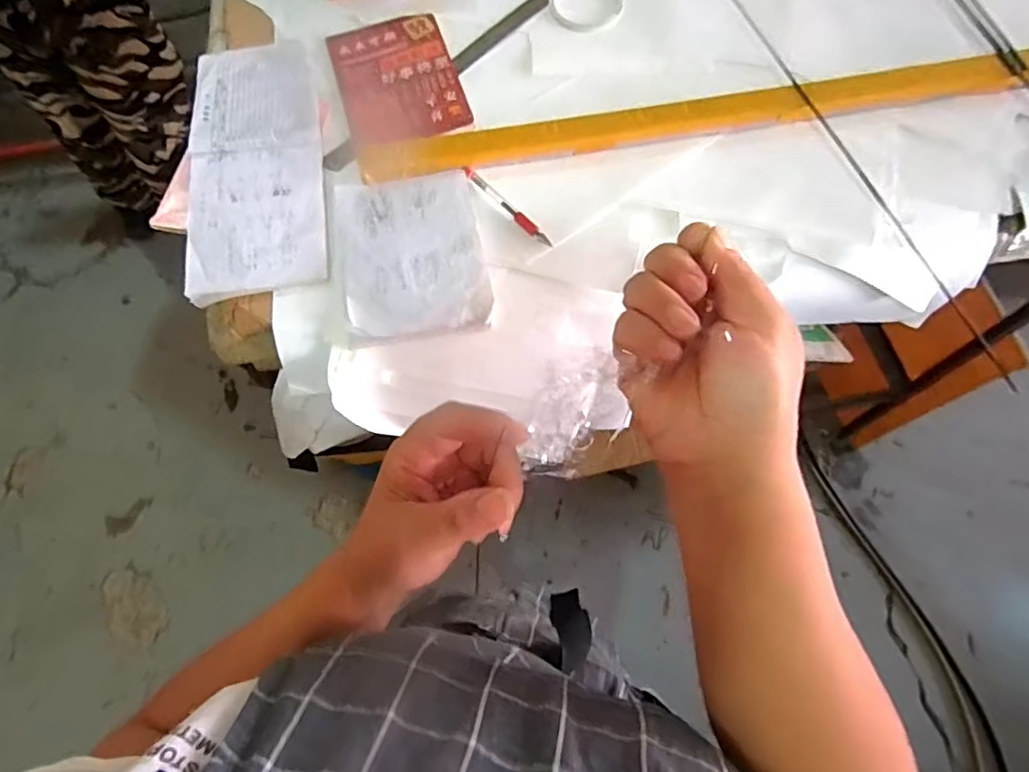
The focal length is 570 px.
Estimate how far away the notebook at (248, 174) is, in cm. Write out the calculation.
Edge pixels: (256, 46), (256, 293)
Actual size across the view ≈ 26.2 cm
Size in the image = 293 - 46 = 247 px
Depth = focal length × actual size / size in the image = 570 × 26.2 / 247 = 60.5 cm
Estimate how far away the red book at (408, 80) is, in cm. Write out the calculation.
Edge pixels: (341, 97), (455, 67)
Actual size across the view ≈ 13.4 cm
Size in the image = √((455 - 341)² + (97 - 67)²) = 118 px
Depth = focal length × actual size / size in the image = 570 × 13.4 / 118 = 64.7 cm
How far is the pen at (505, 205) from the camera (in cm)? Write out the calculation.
Edge pixels: (466, 168), (551, 246)
Actual size across the view ≈ 11.6 cm
Size in the image = √((551 - 466)² + (246 - 168)²) = 115 px
Depth = focal length × actual size / size in the image = 570 × 11.6 / 115 = 57.5 cm
